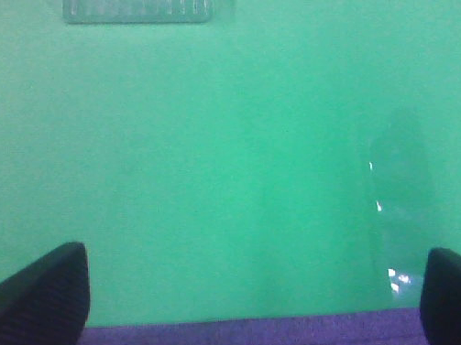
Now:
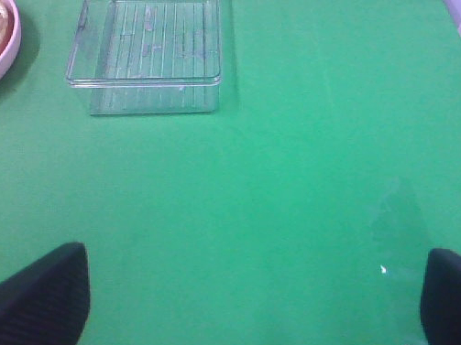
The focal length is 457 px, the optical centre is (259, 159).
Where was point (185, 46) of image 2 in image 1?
out of view
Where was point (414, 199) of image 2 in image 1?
[419, 132]
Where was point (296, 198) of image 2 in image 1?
[295, 129]
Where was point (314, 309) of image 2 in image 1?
[308, 248]
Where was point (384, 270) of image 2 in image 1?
[380, 208]
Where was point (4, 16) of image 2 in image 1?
out of view
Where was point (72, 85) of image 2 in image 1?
out of view
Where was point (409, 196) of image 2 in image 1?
[414, 128]
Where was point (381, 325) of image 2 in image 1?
[372, 263]
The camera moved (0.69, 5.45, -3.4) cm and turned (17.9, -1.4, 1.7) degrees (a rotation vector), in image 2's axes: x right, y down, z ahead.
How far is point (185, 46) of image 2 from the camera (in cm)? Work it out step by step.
Same point in image 1: out of view, so can't triangulate
Depth ≈ 48.5 cm
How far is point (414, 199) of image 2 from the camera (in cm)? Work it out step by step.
Same point in image 1: (419, 132)
Lens distortion: small
Corrected for the turn = (419, 132) rotated by (-17.9, 1.4, -1.7) degrees = (438, 273)
Shift in y = 273 - 199 = 74 px
Pixels from centre = 273 - 159 = 114 px
Depth = (focal length × move down - pixels from centre × move ahead) / shift = (457 × 5.45 - 114 × (-3.4)) / 74 = (2490.65 - (-387.6)) / 74 = 2878.25 / 74 = 38.9 cm
